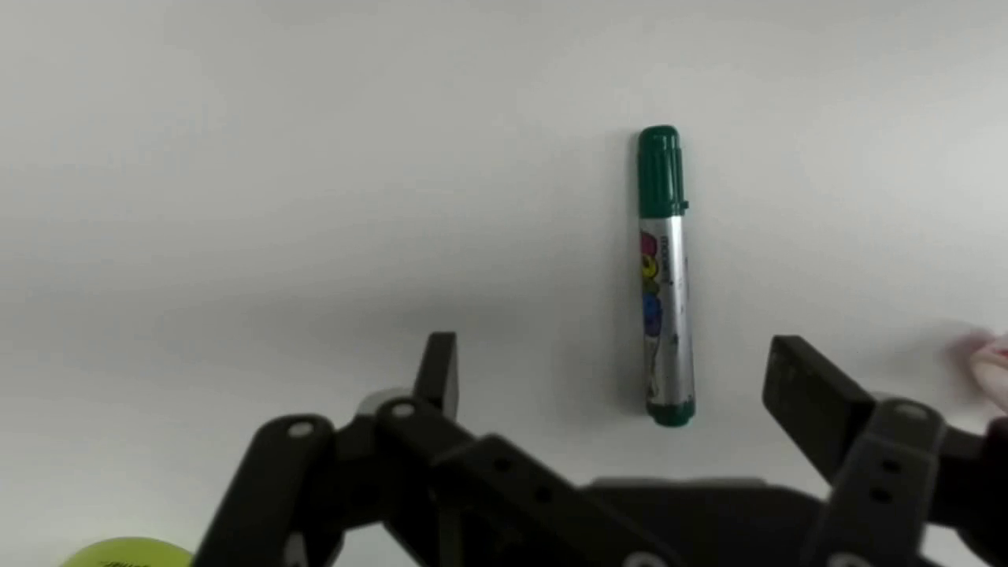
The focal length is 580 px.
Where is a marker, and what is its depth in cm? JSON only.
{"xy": [666, 299], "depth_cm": 22.1}
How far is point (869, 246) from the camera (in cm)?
22.9
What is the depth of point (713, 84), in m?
0.213
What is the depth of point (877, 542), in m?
0.073
